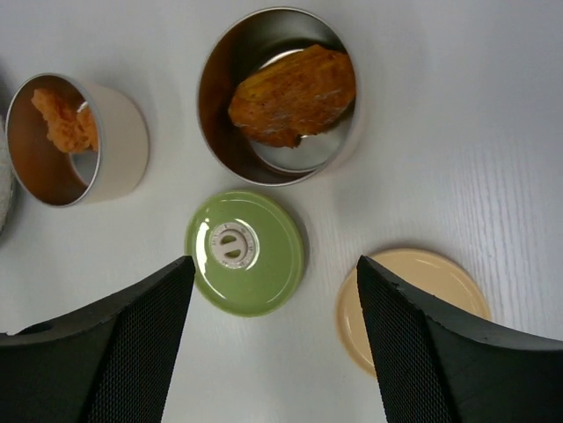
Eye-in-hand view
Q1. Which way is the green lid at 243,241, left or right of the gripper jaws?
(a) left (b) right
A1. a

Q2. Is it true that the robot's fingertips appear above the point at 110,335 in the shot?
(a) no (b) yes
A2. b

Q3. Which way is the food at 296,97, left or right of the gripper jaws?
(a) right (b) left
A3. a

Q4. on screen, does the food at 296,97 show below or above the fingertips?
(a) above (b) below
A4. a

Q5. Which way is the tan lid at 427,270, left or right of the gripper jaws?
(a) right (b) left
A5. a

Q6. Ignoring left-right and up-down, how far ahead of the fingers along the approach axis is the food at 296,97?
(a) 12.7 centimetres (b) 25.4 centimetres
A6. a

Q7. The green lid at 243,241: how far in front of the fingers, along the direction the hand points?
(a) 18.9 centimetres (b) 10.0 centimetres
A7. b

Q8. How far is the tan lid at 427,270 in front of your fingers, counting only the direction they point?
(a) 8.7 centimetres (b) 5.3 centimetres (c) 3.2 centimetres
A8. b

